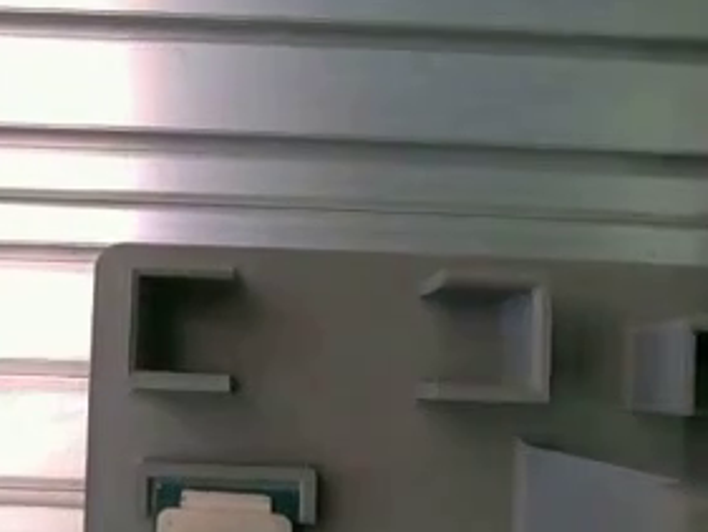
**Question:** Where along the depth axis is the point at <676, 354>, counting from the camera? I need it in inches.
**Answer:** About 12.2 inches.

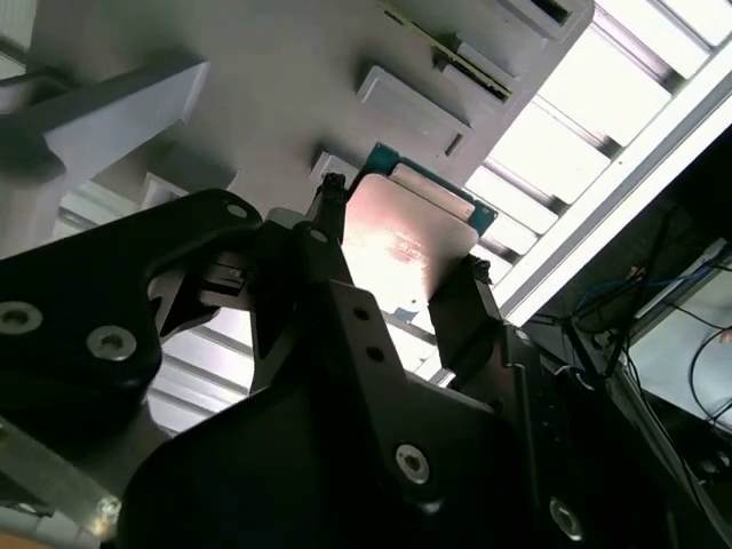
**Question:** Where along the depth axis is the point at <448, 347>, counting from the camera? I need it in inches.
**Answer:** About 5.4 inches.

